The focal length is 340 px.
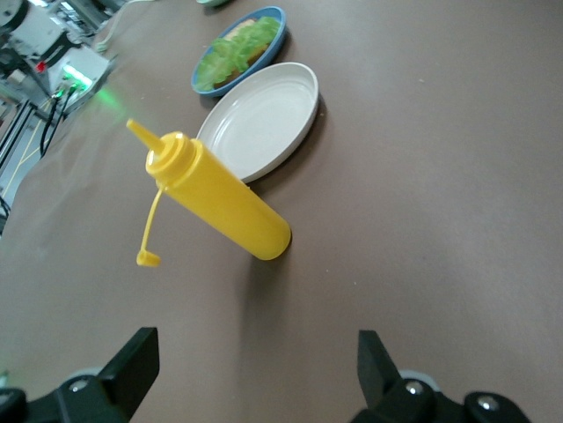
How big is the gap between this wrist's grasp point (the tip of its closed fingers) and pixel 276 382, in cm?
12.9

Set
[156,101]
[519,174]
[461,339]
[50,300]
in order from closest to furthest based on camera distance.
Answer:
[461,339]
[519,174]
[50,300]
[156,101]

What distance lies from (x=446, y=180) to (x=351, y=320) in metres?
0.139

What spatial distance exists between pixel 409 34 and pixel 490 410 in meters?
0.411

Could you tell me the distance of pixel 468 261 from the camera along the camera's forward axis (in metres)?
0.241

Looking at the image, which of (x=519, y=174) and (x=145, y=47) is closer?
(x=519, y=174)

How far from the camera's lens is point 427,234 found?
267 mm

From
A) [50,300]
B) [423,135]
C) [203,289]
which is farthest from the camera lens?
[50,300]

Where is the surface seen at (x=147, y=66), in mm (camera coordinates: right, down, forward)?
(-357, -383, 885)

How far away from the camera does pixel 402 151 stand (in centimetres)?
32.0

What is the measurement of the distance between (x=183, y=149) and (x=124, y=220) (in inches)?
13.92

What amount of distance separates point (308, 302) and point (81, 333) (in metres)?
0.345

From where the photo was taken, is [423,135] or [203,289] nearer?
[423,135]

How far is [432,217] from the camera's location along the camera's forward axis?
27.2cm

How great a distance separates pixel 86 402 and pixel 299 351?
197 mm

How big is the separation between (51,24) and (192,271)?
104.6 cm

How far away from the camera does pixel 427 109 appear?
328 mm

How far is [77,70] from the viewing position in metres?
1.051

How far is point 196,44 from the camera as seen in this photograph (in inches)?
30.17

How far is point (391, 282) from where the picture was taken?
0.263m

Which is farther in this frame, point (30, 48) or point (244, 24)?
point (30, 48)

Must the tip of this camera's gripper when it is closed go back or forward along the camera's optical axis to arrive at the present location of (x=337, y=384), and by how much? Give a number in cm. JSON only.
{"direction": "forward", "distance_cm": 8.0}

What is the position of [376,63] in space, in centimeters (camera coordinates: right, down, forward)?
(11.1, -17.8, 40.2)

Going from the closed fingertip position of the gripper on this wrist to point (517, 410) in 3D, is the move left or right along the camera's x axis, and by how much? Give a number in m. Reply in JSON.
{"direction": "right", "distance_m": 0.076}

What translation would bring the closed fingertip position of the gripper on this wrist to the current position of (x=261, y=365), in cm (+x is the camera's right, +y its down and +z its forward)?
(-0.8, 6.8, 12.1)

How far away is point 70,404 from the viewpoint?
9.7cm

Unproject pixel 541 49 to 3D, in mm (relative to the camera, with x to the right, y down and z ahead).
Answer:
(224, -142, 294)
